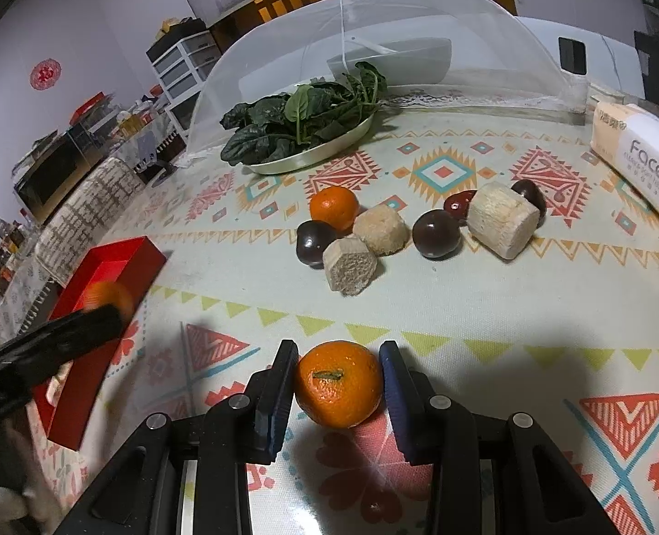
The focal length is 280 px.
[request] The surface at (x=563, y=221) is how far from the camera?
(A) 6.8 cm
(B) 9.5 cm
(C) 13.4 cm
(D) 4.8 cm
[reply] (C)
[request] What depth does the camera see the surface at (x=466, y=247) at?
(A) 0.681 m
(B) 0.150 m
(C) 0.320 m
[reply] (B)
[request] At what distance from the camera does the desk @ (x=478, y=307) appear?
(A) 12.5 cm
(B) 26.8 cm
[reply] (A)
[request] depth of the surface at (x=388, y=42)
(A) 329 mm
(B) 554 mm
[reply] (A)
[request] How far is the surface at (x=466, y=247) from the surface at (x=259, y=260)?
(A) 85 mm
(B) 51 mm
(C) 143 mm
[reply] (C)
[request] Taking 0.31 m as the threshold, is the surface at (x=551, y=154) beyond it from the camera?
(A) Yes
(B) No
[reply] (B)
